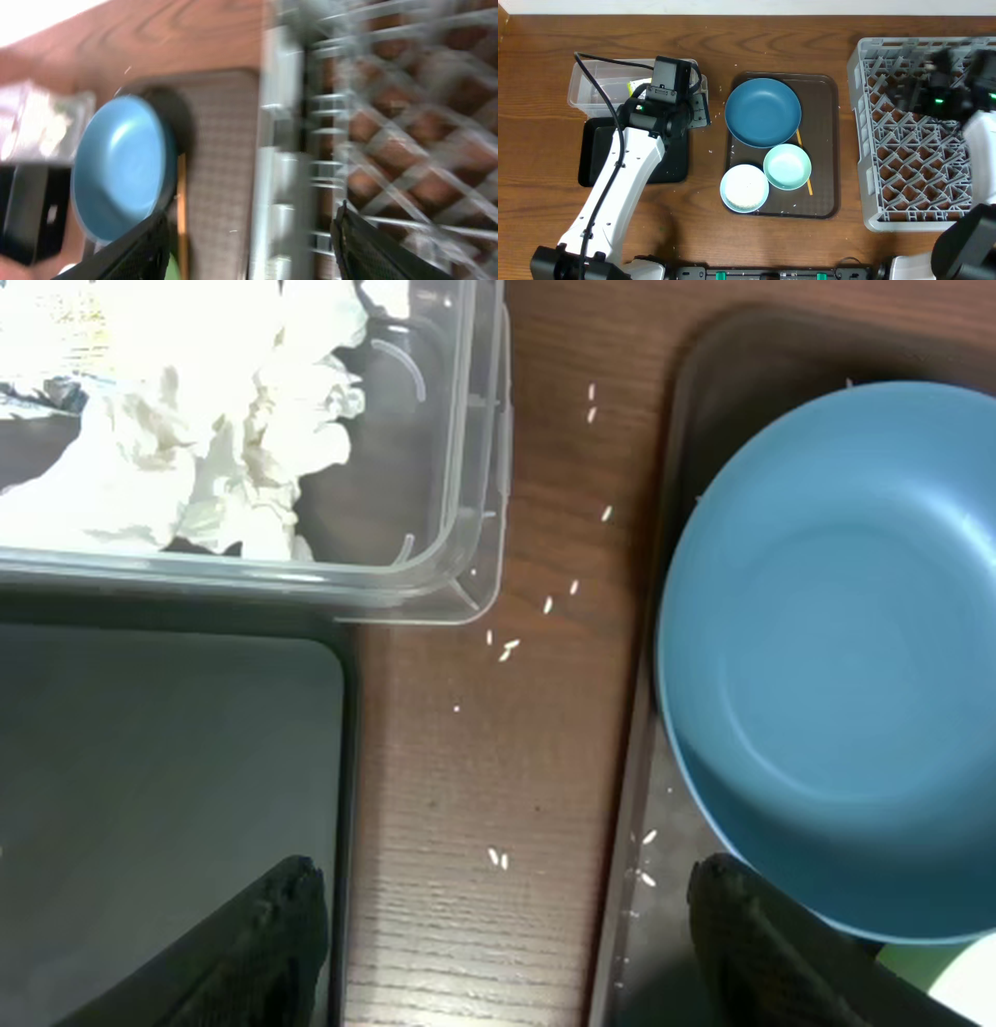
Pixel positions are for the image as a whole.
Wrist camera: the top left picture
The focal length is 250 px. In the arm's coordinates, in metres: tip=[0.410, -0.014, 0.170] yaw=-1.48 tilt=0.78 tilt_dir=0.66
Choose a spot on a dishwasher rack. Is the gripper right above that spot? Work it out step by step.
Dishwasher rack: pixel (389, 92)
Going straight down, the gripper lands at: (331, 207)
Error right in the picture ≈ 0.059 m
Error up in the picture ≈ 0.105 m
Picture right, in the arm's axes = (cos(yaw), sin(yaw)) = (cos(-1.48), sin(-1.48)) = (0.091, -0.996)
Picture up, in the arm's axes = (-sin(yaw), cos(yaw)) = (0.996, 0.091)
Move = error right × picture right + error up × picture up = 0.059 × (0.091, -0.996) + 0.105 × (0.996, 0.091) = (0.110, -0.049) m
Goal = tip + move = (0.410, -0.014) + (0.110, -0.049) = (0.520, -0.063) m
Length of the move = √(0.110² + (-0.049)²) = 0.120 m
Lined up (within 0.02 m)? 0.120 ≥ 0.02, so no
